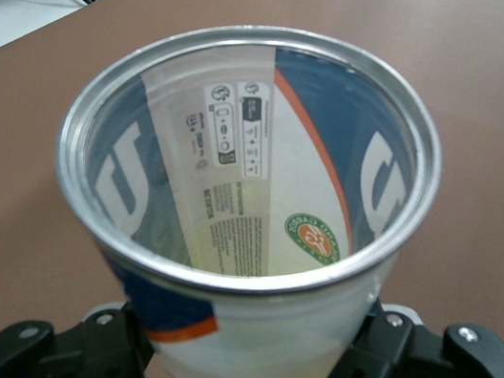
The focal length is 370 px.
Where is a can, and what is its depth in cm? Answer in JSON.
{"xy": [248, 170], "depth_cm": 17.3}
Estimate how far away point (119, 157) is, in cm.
12.9
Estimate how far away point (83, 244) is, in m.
0.28
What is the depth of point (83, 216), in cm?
8.7
